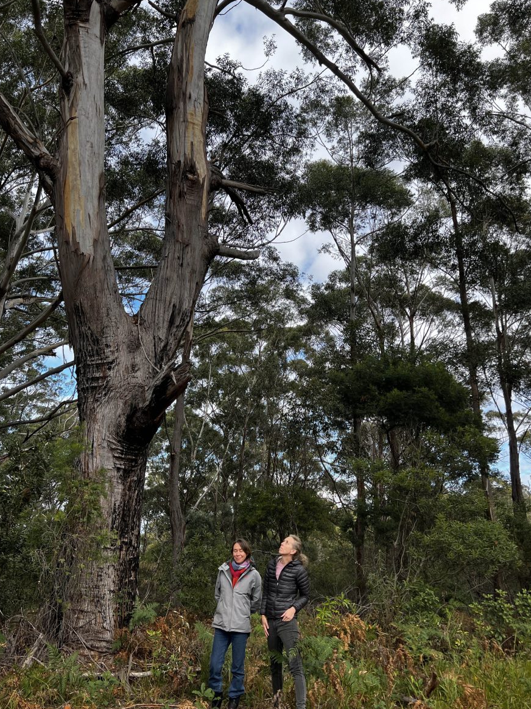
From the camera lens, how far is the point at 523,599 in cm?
523

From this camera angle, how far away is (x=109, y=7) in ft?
17.7

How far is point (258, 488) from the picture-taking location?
16.2 meters

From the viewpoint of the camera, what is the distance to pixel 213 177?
18.0 ft

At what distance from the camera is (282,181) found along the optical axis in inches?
435

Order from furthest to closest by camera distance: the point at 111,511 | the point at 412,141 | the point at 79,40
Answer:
the point at 412,141, the point at 79,40, the point at 111,511

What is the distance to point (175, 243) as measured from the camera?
4.85 meters

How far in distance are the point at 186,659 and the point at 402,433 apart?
10.4m

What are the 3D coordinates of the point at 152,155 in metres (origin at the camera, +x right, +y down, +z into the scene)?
(-2.15, -3.77, 10.46)

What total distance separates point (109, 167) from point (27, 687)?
9562mm

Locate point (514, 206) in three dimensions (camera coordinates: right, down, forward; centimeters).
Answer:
(709, -421, 1569)

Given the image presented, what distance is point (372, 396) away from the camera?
13.0 metres

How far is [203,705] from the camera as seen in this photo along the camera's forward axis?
3415 millimetres

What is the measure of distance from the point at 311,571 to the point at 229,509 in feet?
14.1

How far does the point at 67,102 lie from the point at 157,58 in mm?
5545

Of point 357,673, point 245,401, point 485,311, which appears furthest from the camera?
point 245,401

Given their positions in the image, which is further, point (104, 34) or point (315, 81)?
point (315, 81)

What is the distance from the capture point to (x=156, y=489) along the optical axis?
24.1 meters

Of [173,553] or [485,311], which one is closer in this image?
[173,553]

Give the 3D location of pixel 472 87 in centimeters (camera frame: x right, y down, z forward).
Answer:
(440, -565, 1168)

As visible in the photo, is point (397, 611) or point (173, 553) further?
point (173, 553)

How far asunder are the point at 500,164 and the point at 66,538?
14972 mm

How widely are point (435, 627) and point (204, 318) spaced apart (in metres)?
11.6
